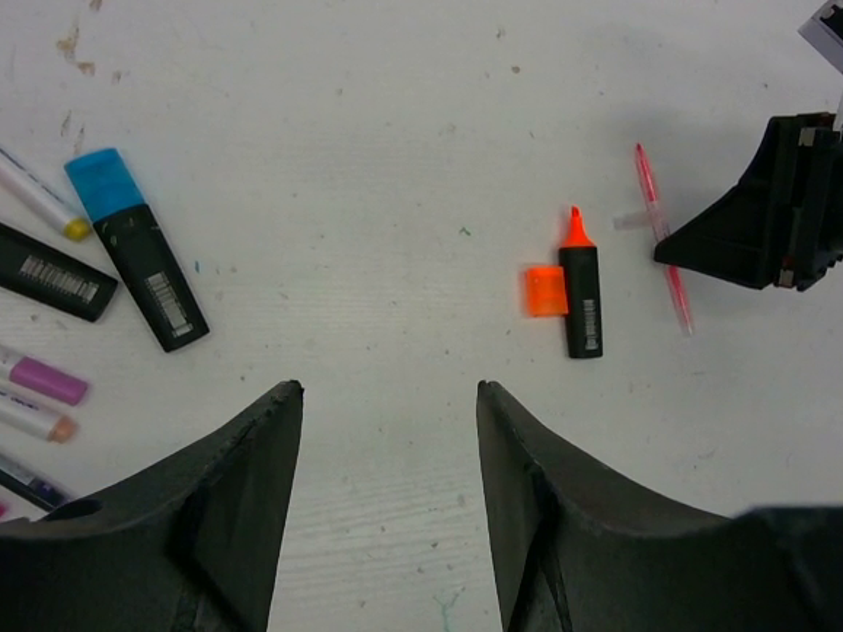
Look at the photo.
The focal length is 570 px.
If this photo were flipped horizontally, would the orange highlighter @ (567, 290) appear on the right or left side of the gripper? left
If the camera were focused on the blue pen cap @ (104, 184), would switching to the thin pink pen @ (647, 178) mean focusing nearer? no
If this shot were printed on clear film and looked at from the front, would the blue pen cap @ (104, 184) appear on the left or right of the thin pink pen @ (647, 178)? left
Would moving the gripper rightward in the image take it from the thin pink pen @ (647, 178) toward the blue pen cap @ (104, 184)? no
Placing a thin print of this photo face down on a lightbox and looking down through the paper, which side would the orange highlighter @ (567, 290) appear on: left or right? left
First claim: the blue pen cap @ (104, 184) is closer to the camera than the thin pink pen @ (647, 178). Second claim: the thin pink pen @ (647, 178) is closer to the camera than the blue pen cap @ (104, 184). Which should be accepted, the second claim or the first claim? the first claim
